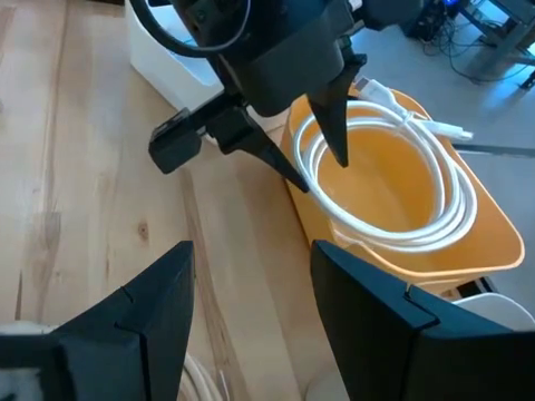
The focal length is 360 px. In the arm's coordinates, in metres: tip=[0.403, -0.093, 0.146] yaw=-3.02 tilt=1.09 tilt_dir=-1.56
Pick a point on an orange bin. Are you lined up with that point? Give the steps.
Orange bin: at (380, 188)
Going straight down, the gripper lands at: (192, 391)
Offset right in the image ≈ 0.185 m
Offset up in the image ≈ 0.203 m
Image right, in the arm's axes = (cos(yaw), sin(yaw)) = (cos(-3.02), sin(-3.02)) = (-0.993, -0.121)
Image up, in the arm's axes = (-sin(yaw), cos(yaw)) = (0.121, -0.993)
Move = offset right · image right + offset up · image up = 0.185 · (-0.993, -0.121) + 0.203 · (0.121, -0.993) = (-0.159, -0.224) m
Goal = tip + move = (0.403, -0.093) + (-0.159, -0.224) = (0.244, -0.317) m
Distance to move = √((-0.159)² + (-0.224)²) = 0.275 m
Lined up (within 0.02 m)? 0.275 ≥ 0.02, so no
